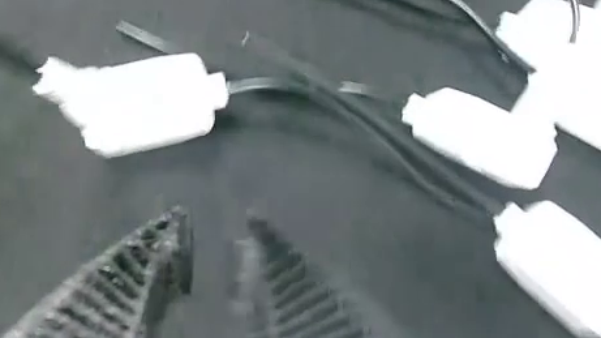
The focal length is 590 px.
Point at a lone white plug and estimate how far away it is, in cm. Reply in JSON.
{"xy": [136, 102], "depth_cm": 23.4}
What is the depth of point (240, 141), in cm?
25.0
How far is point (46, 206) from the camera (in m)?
0.241
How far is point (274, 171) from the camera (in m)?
0.247
